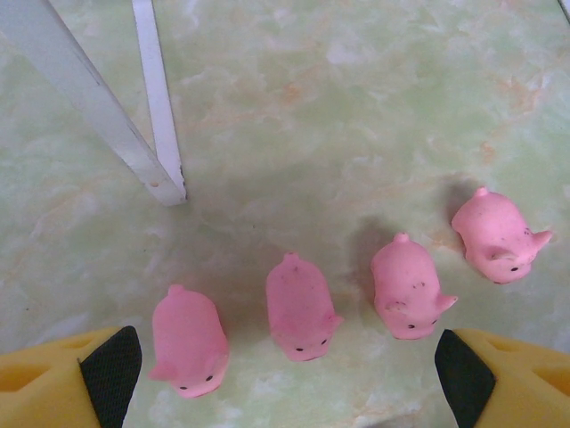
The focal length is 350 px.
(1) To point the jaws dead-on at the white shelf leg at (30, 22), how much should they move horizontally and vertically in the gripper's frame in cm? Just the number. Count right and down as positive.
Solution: -5.3, -7.2
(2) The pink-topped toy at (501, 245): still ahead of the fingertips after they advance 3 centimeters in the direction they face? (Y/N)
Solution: Y
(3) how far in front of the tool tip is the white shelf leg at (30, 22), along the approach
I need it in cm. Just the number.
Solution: 1.1
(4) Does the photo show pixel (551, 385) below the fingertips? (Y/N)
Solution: Y
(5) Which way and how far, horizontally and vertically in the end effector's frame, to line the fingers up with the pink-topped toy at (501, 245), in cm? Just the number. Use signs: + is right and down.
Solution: 10.2, 2.3
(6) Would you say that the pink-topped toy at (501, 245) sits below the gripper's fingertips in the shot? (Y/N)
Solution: N
